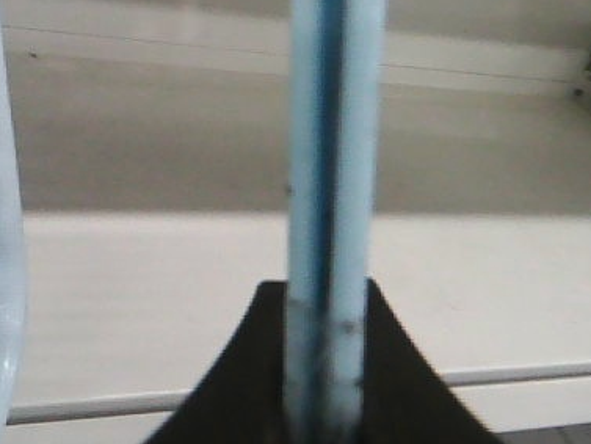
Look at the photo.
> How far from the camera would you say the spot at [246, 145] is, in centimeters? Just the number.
54.4
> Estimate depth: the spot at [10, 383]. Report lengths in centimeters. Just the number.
24.8
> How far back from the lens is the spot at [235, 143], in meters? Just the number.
0.543
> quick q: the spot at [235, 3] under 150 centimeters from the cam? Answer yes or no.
yes
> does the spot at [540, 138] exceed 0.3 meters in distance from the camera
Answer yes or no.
yes
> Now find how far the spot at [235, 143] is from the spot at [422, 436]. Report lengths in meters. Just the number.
0.476
